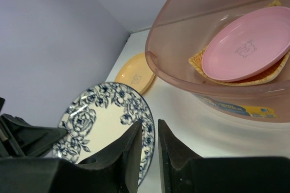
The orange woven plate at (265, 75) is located 28.0 cm from the end effector's fingertips.
